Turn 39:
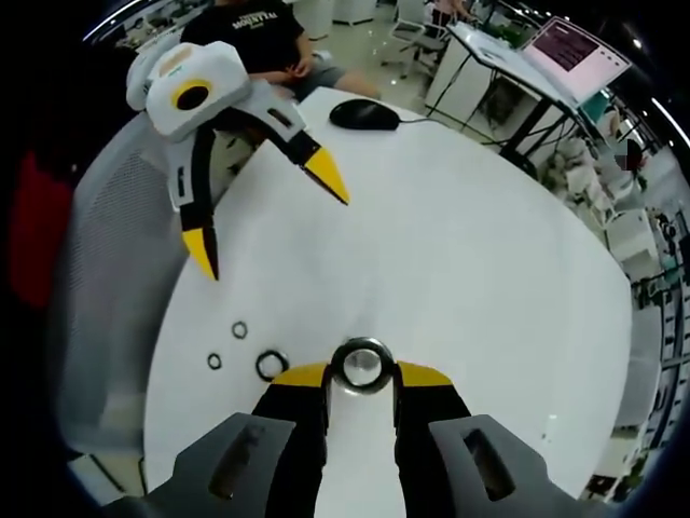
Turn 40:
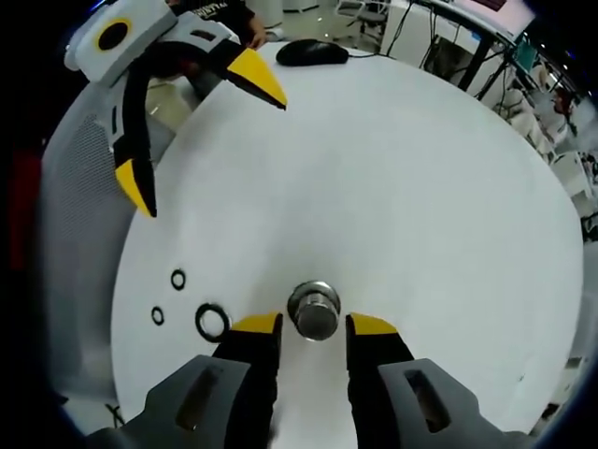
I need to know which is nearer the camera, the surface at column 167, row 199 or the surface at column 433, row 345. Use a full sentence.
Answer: Between the surface at column 167, row 199 and the surface at column 433, row 345, the lens is nearest to the surface at column 433, row 345.
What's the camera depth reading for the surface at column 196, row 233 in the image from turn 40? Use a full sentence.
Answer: The camera is separated from the surface at column 196, row 233 in the image from turn 40 by 16.2 cm.
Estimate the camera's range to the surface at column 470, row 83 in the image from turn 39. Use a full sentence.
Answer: The distance from the camera to the surface at column 470, row 83 in the image from turn 39 is 107.5 cm.
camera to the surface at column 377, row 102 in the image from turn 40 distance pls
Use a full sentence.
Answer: The camera sees the surface at column 377, row 102 in the image from turn 40 at a depth of 19.7 cm.
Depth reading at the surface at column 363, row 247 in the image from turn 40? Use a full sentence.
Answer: The surface at column 363, row 247 in the image from turn 40 appears at a camera distance of 15.3 cm.
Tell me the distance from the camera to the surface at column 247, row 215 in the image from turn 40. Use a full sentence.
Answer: The distance between the camera and the surface at column 247, row 215 in the image from turn 40 comes out to 16.4 cm.
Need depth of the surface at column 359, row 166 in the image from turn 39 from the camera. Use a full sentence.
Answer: The surface at column 359, row 166 in the image from turn 39 has a depth from the camera of 28.7 cm.
